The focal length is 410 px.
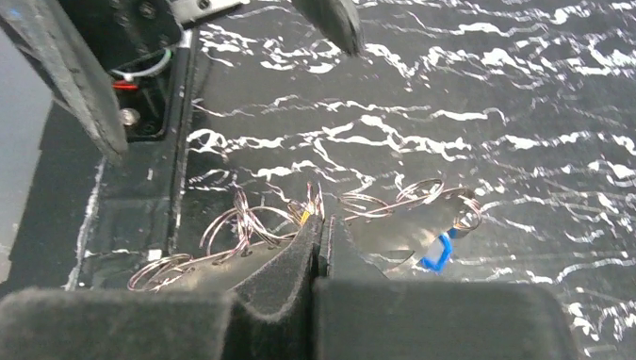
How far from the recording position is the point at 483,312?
32 millimetres

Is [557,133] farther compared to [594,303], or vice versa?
[557,133]

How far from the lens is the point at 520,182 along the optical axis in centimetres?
39.8

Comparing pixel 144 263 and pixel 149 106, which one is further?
pixel 149 106

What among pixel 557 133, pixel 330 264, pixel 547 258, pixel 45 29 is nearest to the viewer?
pixel 330 264

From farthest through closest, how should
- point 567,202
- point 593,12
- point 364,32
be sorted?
point 593,12, point 364,32, point 567,202

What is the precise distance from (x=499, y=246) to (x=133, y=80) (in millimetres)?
394

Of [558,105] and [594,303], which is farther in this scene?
[558,105]

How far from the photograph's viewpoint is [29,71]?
44.0cm

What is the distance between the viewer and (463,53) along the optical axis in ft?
1.585

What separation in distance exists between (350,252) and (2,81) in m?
0.479

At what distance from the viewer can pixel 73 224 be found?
35.9 centimetres

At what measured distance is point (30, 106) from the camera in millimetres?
418

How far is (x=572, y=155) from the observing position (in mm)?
417

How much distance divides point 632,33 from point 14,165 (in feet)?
2.424

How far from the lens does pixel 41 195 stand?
14.62 inches

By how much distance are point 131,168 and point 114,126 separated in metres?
0.272

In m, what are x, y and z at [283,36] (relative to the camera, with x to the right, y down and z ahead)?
(-0.040, -0.169, 0.483)

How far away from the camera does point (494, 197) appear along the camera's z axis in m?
0.389

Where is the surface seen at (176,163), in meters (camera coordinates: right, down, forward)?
(-0.132, -0.016, 0.394)

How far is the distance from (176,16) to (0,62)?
1.220ft

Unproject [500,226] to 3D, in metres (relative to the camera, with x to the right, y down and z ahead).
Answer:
(0.172, 0.044, 0.373)

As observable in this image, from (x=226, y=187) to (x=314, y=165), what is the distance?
0.084m
